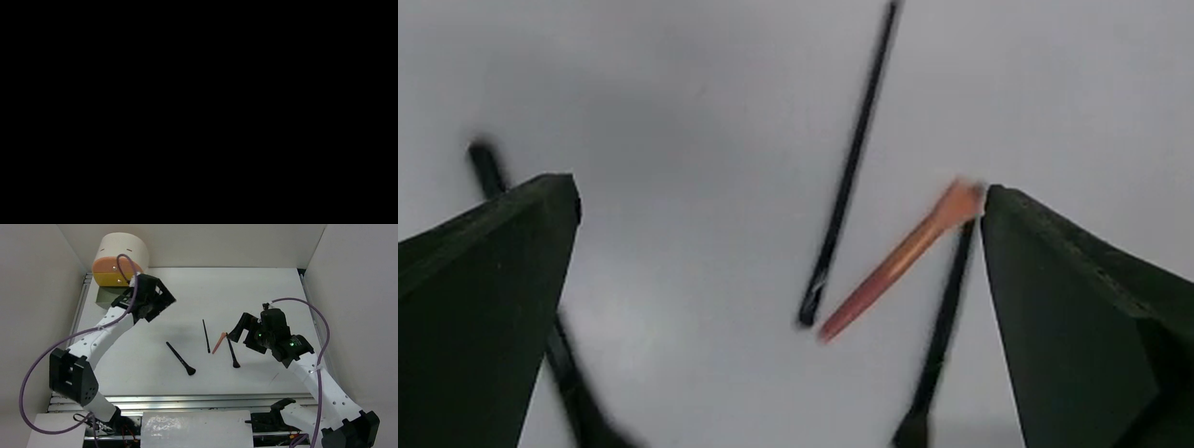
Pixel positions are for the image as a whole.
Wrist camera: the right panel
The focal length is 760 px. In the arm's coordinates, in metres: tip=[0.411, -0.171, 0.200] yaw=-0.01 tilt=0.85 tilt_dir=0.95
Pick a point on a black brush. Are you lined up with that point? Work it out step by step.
Black brush: at (557, 362)
Spot straight below the gripper: (542, 71)
Error right in the picture ≈ -0.003 m
Error up in the picture ≈ -0.125 m
Picture right, in the arm's axes = (cos(yaw), sin(yaw)) = (cos(-0.01), sin(-0.01)) = (1.000, -0.010)
Picture up, in the arm's axes = (-sin(yaw), cos(yaw)) = (0.010, 1.000)
Move = error right · picture right + error up · picture up = -0.003 · (1.000, -0.010) + (-0.125) · (0.010, 1.000) = (-0.004, -0.125) m
Goal = tip + move = (0.411, -0.171) + (-0.004, -0.125) = (0.407, -0.296) m
Length of the move = √((-0.004)² + (-0.125)²) = 0.125 m
Lined up (within 0.02 m)? 0.125 ≥ 0.02, so no
